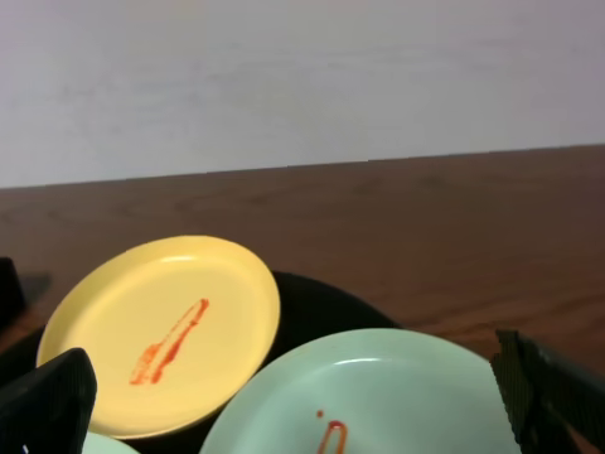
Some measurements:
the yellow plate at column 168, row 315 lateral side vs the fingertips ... left
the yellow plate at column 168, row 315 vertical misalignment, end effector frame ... 13.6 cm down
